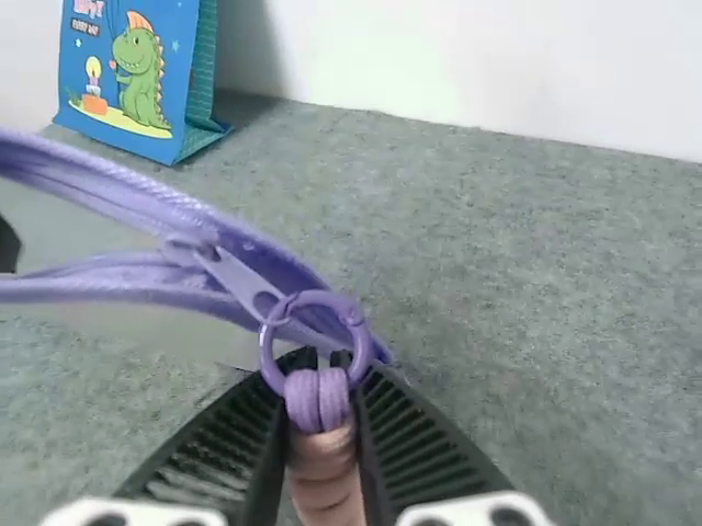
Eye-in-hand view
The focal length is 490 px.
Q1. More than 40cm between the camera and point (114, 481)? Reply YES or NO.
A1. NO

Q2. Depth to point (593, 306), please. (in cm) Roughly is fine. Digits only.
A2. 30

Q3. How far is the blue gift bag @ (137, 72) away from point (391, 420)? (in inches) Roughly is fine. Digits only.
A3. 19

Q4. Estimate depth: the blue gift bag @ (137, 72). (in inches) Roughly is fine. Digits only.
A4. 19

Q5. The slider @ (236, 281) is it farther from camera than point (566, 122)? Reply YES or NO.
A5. NO

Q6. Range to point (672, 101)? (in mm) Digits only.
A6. 371

